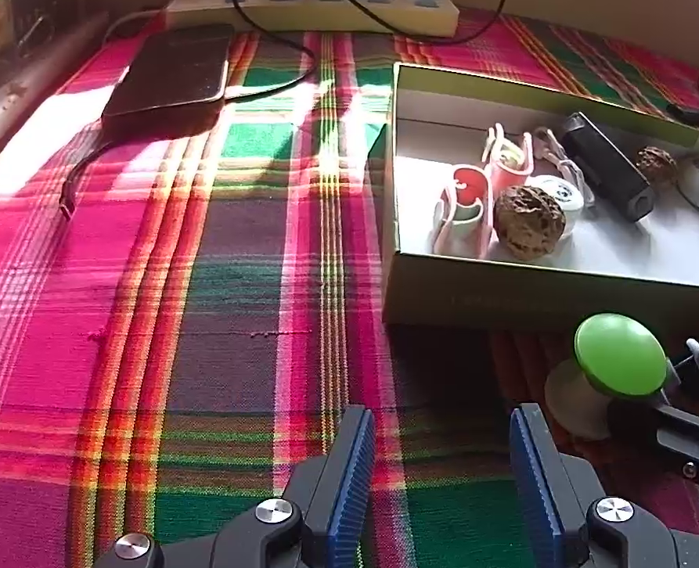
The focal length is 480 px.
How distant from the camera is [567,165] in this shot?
22.7 centimetres

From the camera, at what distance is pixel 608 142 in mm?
219

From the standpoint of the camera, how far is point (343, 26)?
37.1 cm

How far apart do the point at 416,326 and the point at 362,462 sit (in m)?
0.079

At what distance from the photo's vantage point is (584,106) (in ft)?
0.793

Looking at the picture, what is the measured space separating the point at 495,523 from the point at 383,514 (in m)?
0.033

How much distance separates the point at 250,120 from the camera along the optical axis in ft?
0.854

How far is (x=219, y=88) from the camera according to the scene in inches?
10.18

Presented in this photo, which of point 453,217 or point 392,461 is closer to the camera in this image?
point 392,461

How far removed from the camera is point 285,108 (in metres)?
0.271

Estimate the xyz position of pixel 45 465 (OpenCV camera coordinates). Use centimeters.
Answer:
(-10.4, 5.7, 12.9)

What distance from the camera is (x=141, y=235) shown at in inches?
7.81

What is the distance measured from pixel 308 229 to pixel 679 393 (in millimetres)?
167

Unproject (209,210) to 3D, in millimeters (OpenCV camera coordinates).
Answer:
(-64, -32, 210)

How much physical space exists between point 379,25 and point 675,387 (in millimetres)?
358

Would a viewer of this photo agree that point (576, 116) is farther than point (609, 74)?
No

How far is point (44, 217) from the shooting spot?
0.203 meters

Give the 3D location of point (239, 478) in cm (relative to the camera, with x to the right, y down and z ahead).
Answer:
(-3.4, 5.7, 13.3)

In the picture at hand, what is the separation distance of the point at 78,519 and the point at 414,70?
0.821 feet

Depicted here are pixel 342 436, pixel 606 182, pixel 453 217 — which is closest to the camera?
pixel 342 436

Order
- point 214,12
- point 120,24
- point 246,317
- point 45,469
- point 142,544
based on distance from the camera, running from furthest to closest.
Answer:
point 120,24 > point 214,12 > point 246,317 > point 45,469 > point 142,544

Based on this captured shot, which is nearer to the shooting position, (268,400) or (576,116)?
(268,400)

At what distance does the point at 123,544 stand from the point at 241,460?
6.8 centimetres
